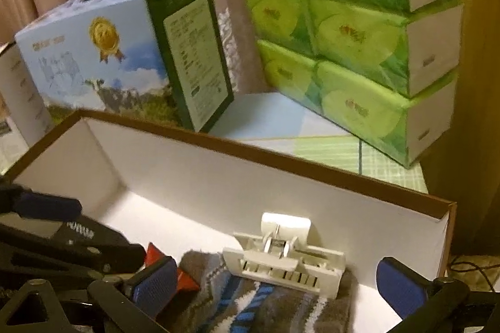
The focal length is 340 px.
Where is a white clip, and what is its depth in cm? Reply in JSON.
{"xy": [277, 257], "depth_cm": 21.4}
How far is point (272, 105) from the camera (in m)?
0.456
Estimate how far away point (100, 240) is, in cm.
26.0
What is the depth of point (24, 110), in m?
0.422
